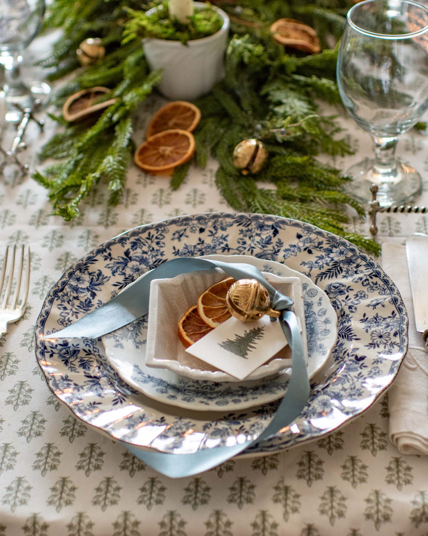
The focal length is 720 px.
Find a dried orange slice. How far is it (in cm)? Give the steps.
Location: (165, 151)
Edge pixels: (136, 163), (194, 139)
Apparent size = √((194 − 136)² + (163 − 139)²) = 63 px
Actual size ≈ 6.5 cm
Depth = focal length × actual size ÷ apparent size = 720 × 6.5 ÷ 63 = 74.3 cm
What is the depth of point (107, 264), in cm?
55.5
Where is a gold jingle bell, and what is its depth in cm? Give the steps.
Location: (249, 300)
Edge pixels: (227, 291), (280, 315)
Apparent size = √((280 − 227)² + (315 − 291)²) = 58 px
Actual size ≈ 3.8 cm
Depth = focal length × actual size ÷ apparent size = 720 × 3.8 ÷ 58 = 47.2 cm
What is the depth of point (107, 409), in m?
0.46
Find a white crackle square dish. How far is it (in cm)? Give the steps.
Location: (186, 298)
Edge pixels: (147, 327), (304, 320)
Apparent size = √((304 − 147)² + (327 − 320)²) = 157 px
Actual size ≈ 10.8 cm
Depth = focal length × actual size ÷ apparent size = 720 × 10.8 ÷ 157 = 49.5 cm
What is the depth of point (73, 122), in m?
0.79
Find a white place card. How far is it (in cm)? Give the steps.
Location: (240, 346)
Edge pixels: (188, 352), (300, 328)
Apparent size = √((300 − 188)² + (352 − 328)²) = 115 px
Actual size ≈ 7.5 cm
Depth = focal length × actual size ÷ apparent size = 720 × 7.5 ÷ 115 = 47.0 cm
